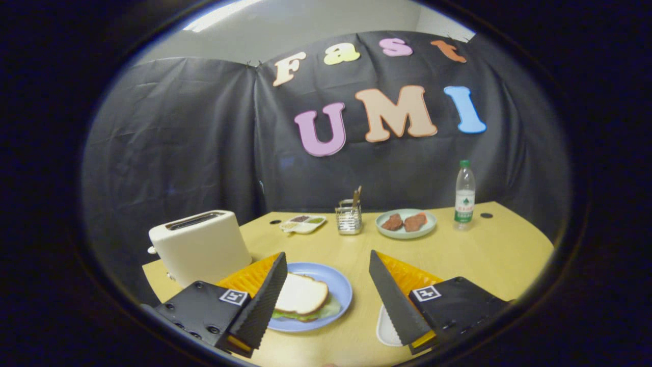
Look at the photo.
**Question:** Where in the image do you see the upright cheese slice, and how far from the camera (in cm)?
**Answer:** I can't find the upright cheese slice in this picture.

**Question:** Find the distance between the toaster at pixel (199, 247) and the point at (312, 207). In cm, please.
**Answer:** ~80.2 centimetres

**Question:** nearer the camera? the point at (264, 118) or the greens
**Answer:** the greens

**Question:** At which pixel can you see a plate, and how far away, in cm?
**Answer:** (342, 290), 24.7 centimetres

